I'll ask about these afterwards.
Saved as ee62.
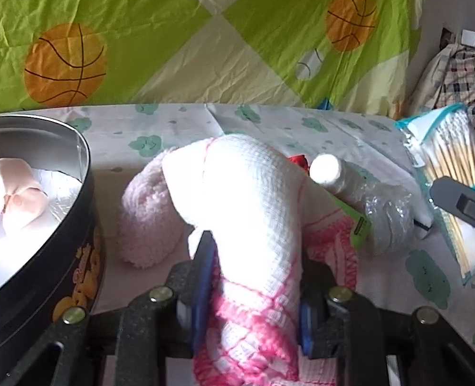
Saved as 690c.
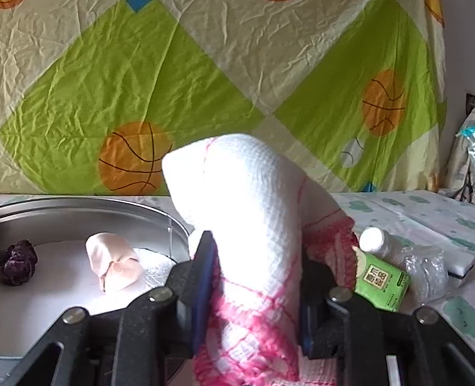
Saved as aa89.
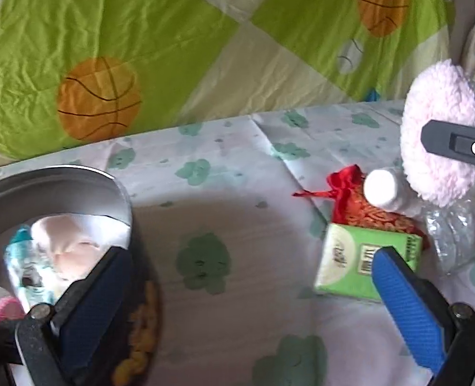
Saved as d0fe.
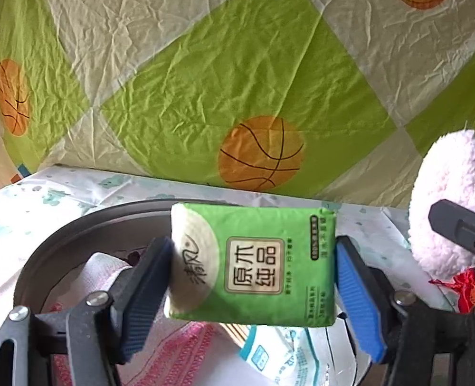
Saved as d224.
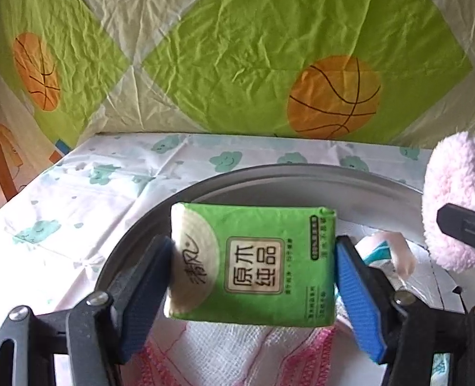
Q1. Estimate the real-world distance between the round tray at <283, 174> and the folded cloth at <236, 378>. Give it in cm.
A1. roughly 18.3 centimeters

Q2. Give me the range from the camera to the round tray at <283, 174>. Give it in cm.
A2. roughly 26.6 centimeters

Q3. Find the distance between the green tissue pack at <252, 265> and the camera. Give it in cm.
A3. roughly 10.8 centimeters

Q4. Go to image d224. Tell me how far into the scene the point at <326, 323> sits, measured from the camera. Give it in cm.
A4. roughly 10.2 centimeters

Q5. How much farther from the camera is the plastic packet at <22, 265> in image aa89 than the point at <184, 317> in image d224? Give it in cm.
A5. 4.9 centimeters

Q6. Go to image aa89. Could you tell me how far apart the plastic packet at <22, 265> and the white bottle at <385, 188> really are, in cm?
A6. roughly 27.0 centimeters

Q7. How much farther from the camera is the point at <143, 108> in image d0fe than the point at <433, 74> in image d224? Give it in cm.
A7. 12.2 centimeters

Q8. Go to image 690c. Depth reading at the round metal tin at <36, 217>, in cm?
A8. roughly 29.8 centimeters

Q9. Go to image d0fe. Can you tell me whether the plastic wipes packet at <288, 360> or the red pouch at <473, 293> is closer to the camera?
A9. the plastic wipes packet

